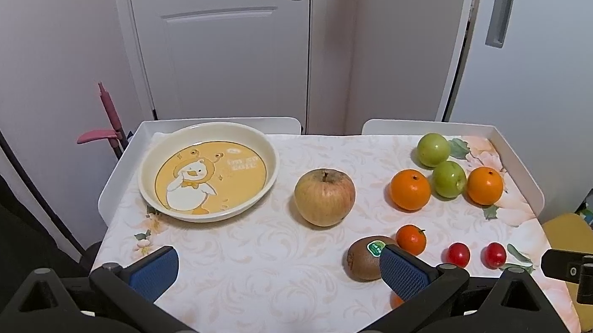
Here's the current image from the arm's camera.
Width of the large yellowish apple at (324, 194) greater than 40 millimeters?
Yes

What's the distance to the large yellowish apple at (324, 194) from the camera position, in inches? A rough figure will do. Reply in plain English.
The large yellowish apple at (324, 194) has a depth from the camera of 14 inches.

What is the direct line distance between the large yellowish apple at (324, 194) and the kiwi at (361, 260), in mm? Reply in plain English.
In the real scene, the large yellowish apple at (324, 194) and the kiwi at (361, 260) are separated by 85 millimeters, point to point.

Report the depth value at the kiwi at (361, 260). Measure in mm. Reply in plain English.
Along the camera's viewing axis, the kiwi at (361, 260) is 313 millimeters out.

